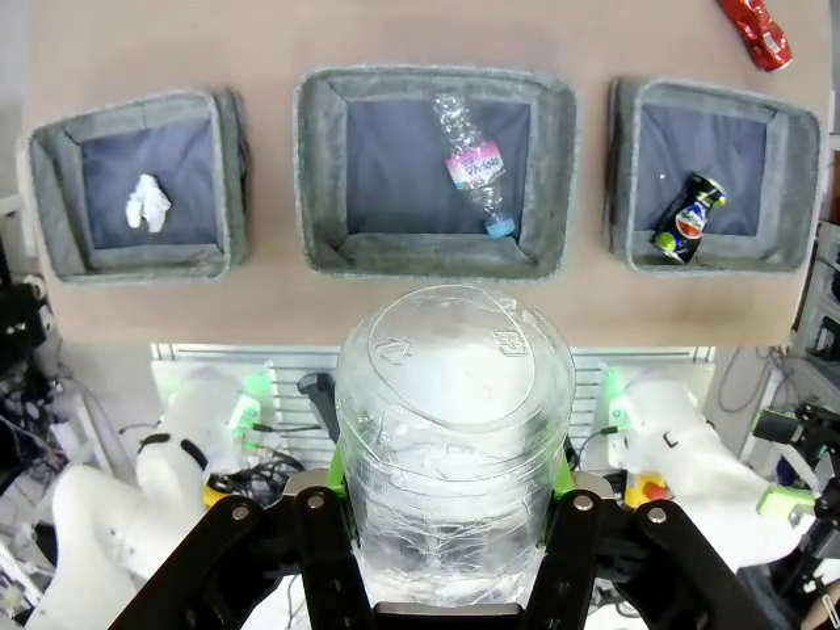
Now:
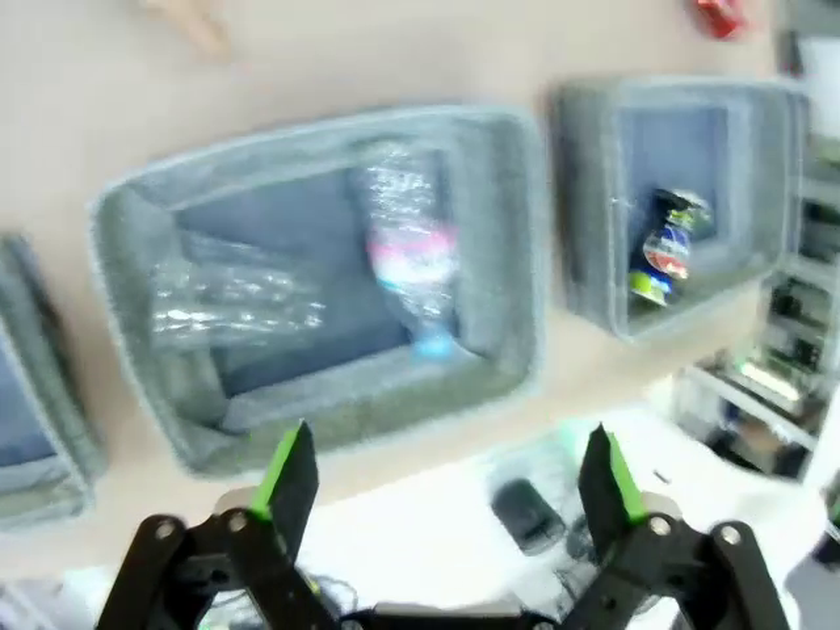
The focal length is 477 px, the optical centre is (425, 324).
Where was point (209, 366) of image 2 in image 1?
[343, 206]
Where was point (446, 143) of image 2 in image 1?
[529, 99]
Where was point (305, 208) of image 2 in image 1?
[431, 121]
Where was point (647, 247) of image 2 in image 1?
[679, 217]
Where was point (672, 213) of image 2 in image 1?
[702, 195]
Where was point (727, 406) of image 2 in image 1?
[781, 463]
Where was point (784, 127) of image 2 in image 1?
[814, 152]
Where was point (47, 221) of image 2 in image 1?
[260, 88]
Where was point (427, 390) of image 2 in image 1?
[483, 266]
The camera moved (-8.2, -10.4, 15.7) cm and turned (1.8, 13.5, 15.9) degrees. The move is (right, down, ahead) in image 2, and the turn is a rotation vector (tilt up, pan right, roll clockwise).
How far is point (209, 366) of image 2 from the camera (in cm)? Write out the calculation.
Match in image 1: (343, 206)
Lens distortion: too large to triangulate
Depth by eye ≈ 34.8 cm
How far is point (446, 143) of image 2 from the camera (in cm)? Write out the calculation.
Match in image 1: (529, 99)
Lens distortion: too large to triangulate
Depth by eye ≈ 34.5 cm
